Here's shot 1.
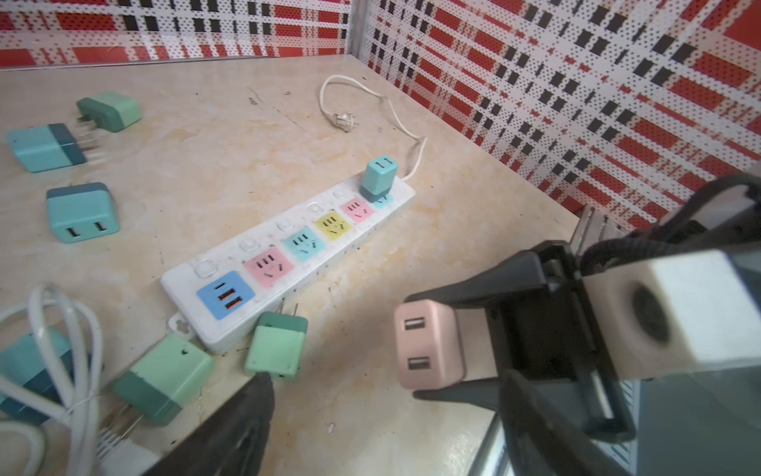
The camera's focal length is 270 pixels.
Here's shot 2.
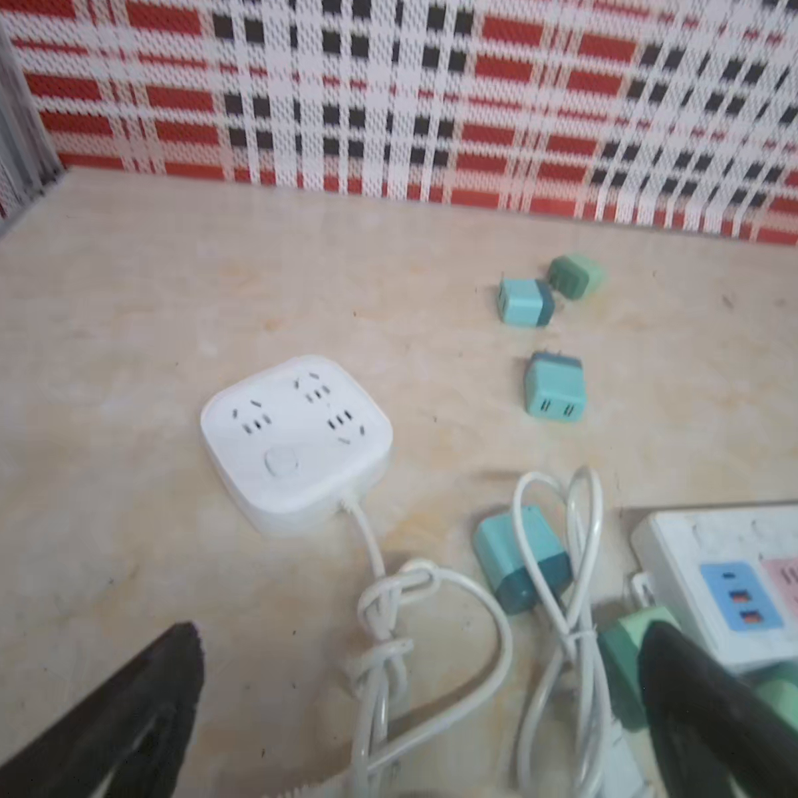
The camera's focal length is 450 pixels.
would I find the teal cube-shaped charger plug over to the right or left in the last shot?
right

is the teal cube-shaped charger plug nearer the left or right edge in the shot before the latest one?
left

